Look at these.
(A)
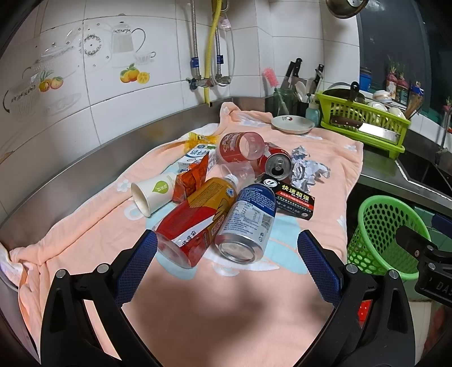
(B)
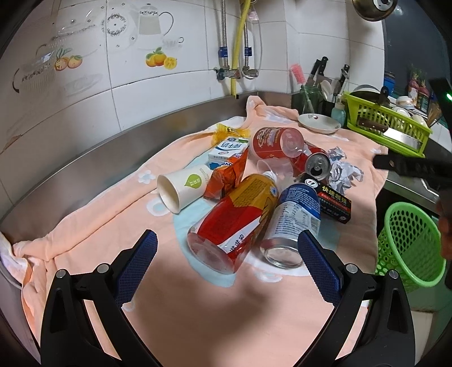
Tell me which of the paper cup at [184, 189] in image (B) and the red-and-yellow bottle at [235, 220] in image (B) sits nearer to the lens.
The red-and-yellow bottle
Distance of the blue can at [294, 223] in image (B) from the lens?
About 7.2 inches
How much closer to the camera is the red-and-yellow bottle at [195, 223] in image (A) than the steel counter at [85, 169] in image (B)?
2.4 inches
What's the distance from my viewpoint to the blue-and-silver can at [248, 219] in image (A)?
About 8.5 inches
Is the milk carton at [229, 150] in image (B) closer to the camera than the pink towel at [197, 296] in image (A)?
No
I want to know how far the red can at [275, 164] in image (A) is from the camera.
About 12.6 inches
